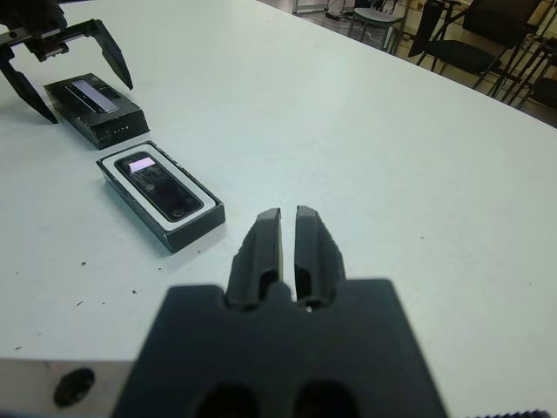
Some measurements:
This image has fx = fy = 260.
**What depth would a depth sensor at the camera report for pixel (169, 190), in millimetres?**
203

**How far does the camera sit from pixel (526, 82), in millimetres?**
1643

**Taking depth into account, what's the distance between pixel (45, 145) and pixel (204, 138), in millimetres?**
152

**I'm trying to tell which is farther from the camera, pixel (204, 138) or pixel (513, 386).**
pixel (204, 138)

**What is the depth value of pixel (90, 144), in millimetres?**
258

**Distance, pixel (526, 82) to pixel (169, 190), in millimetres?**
2382

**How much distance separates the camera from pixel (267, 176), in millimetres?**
259

